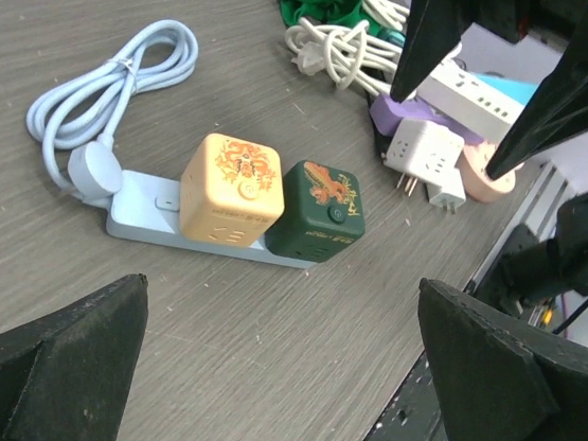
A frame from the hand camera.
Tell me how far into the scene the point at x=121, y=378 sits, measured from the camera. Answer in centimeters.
12.5 centimeters from the camera.
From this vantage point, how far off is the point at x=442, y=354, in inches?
4.9 inches or so.
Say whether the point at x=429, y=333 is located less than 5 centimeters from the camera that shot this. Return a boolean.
False
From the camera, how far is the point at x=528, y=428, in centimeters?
8.0 centimeters or so.
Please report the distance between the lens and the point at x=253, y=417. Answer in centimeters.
Its depth is about 32.3 centimeters.
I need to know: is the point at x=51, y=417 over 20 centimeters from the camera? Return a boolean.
False
